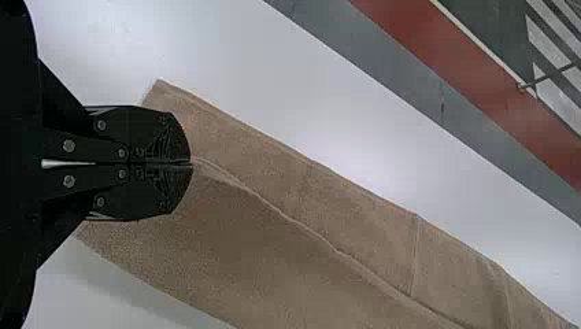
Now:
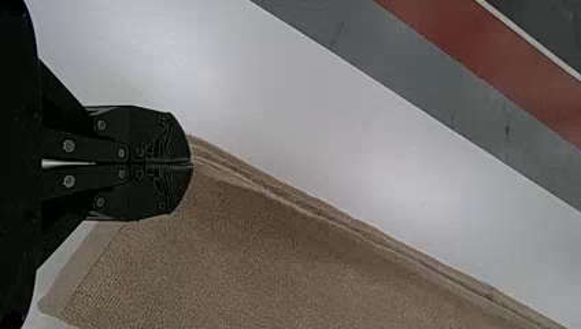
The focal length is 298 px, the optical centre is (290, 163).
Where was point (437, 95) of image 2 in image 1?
[383, 74]
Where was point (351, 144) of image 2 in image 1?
[294, 85]
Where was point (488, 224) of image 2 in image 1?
[403, 154]
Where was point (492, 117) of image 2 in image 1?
[430, 96]
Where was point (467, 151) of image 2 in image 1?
[390, 99]
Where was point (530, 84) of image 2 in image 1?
[463, 68]
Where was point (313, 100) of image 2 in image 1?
[262, 48]
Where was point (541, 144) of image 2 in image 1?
[470, 121]
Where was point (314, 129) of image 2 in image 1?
[263, 71]
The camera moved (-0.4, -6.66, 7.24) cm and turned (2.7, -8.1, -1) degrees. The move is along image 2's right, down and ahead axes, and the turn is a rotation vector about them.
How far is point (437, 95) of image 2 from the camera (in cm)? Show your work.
Match in image 1: (383, 74)
Lens distortion: small
Corrected for the turn = (383, 74) rotated by (-2.7, 8.1, 1) degrees = (432, 87)
Parallax in y = 87 - 95 = -8 px, too small to triangulate
Depth by eye ≈ 177.6 cm
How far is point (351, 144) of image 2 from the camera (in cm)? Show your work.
Match in image 1: (294, 85)
Lens distortion: small
Corrected for the turn = (294, 85) rotated by (-2.7, 8.1, 1) degrees = (337, 99)
Parallax in y = 99 - 144 = -45 px
Pixels from centre = 99 - 163 = -64 px
Depth = (focal length · move down - pixels from centre · move ahead) / parallax = (298 · (-6.66) - (-64) · 7.24) / (-45) = (-1984.68 - (-463.36)) / (-45) = -1521.32 / (-45) = 33.8 cm
